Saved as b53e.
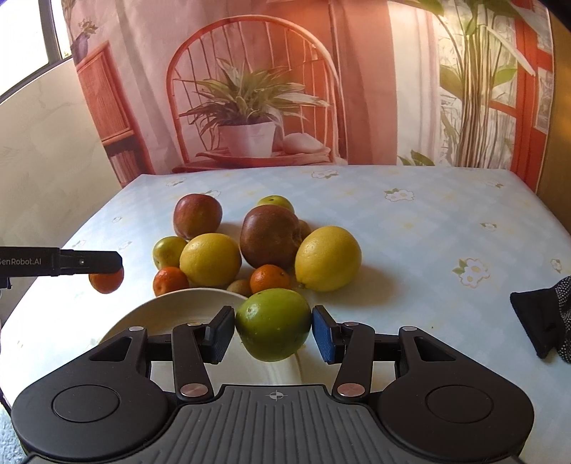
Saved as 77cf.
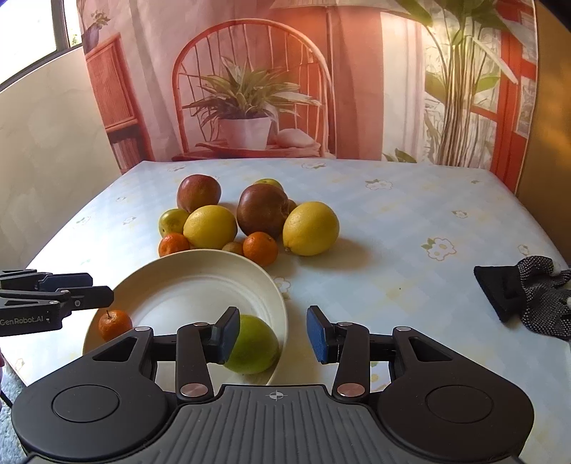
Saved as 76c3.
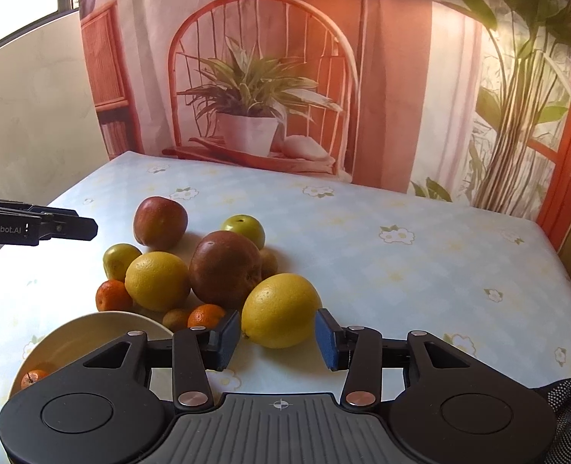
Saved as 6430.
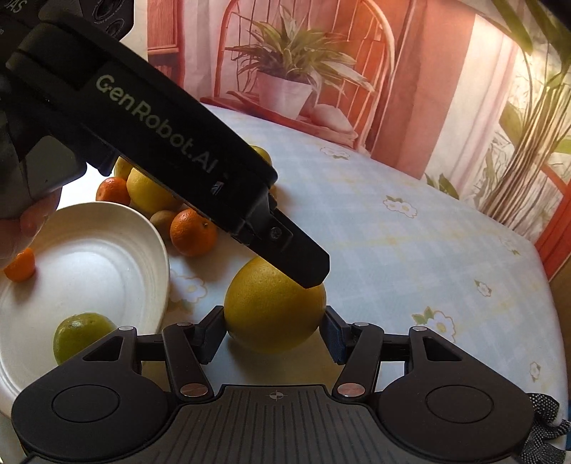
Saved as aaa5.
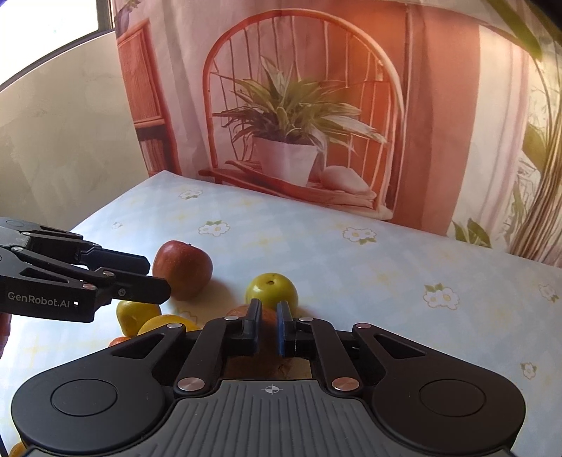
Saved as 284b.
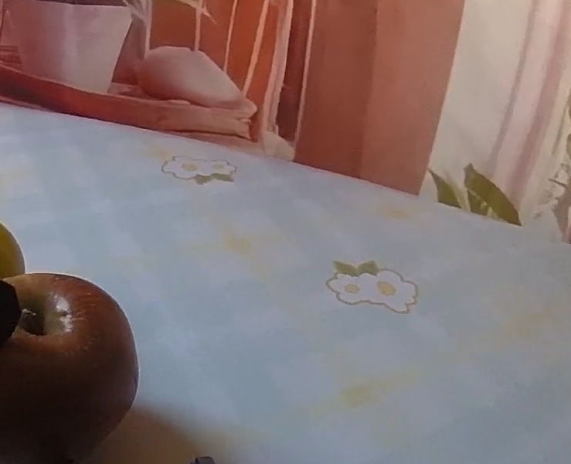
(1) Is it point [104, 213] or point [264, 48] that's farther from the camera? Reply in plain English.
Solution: Point [264, 48].
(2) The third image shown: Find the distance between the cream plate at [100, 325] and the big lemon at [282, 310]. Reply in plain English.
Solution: About 16.3 centimeters apart.
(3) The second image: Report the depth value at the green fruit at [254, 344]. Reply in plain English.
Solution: It's about 15.8 centimeters away.
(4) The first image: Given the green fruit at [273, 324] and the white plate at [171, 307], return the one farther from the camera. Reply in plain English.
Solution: The white plate is the farther one.
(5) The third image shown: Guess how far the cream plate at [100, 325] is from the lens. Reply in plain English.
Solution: I'd estimate 20.3 centimeters.
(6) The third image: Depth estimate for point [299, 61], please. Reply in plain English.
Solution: 42.6 centimeters or so.
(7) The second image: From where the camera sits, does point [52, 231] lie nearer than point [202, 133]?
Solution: nope
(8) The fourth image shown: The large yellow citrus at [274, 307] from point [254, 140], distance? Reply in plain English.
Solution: Looks like 32.0 centimeters.
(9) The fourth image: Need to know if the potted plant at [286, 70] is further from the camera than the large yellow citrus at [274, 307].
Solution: yep
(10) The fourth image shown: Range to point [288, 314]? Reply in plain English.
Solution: It's roughly 11.6 centimeters from the lens.
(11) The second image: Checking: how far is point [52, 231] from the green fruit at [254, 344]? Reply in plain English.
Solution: Estimated: 119.3 centimeters.
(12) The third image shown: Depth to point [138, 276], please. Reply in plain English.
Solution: It's about 22.0 centimeters away.
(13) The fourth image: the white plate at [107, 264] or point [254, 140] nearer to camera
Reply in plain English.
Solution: The nearer one is the white plate at [107, 264].
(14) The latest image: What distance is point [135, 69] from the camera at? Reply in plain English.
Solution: About 47.4 centimeters.
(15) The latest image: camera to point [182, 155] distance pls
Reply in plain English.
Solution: About 36.8 centimeters.
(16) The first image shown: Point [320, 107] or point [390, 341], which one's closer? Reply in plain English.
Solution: Point [390, 341] is nearer.
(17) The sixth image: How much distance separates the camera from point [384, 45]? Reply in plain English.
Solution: Maybe 42.6 centimeters.
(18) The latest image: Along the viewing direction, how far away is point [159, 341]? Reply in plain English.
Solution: Roughly 22.6 centimeters from the viewpoint.
